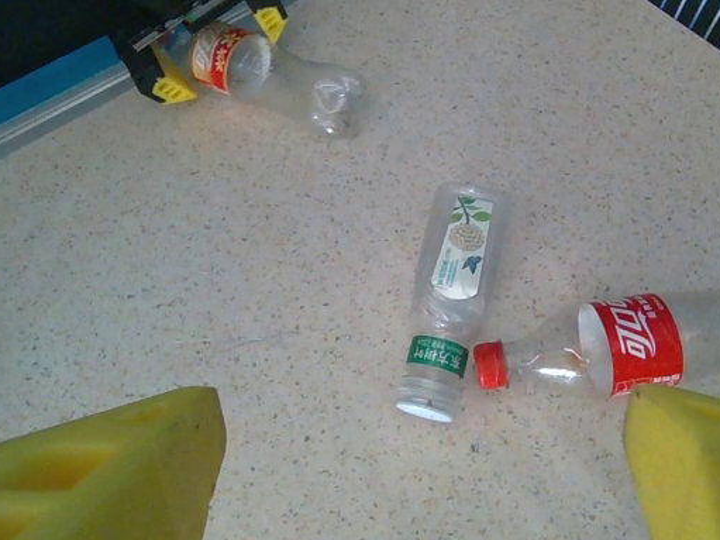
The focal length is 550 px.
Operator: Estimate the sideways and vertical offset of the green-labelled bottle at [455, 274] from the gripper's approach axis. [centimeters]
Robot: right: 2.5 cm, down: 13.1 cm
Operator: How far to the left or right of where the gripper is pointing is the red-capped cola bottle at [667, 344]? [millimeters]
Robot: right: 154 mm
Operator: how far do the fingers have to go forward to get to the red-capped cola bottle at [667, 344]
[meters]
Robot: ~0.200 m
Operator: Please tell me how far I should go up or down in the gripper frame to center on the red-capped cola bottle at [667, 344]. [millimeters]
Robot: down: 154 mm
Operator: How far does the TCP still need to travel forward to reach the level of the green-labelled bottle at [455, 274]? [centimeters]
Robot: ~24.5 cm
